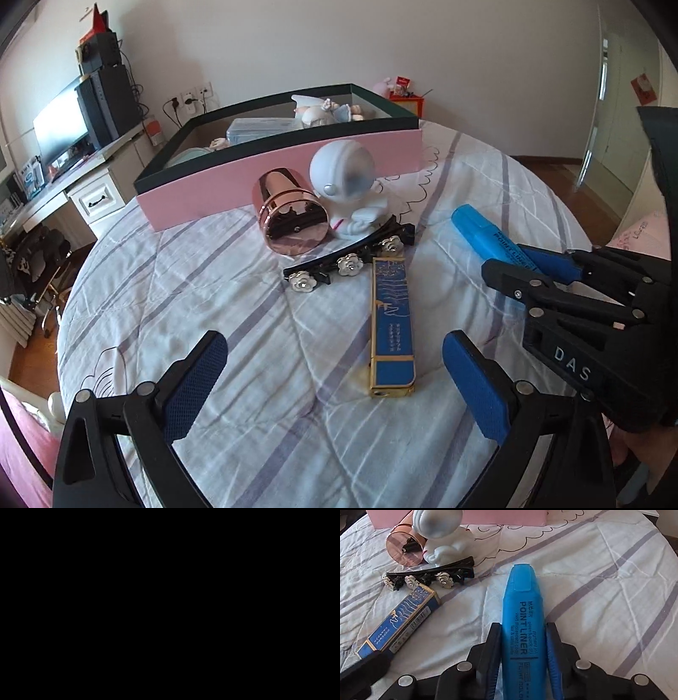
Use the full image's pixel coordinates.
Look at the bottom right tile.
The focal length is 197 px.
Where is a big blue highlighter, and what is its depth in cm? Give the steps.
Pixel: (523, 633)
Opposite edges: (502, 640), (545, 639)
Span in the image = sqrt((545 - 502)^2 + (640 - 639)^2) = 43 px
Real span: about 2.4 cm
Depth = focal length * real span / span in the image = 197 * 2.4 / 43 = 11.0 cm
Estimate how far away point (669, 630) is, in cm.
11.2
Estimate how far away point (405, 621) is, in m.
0.118
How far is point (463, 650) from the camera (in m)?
0.115
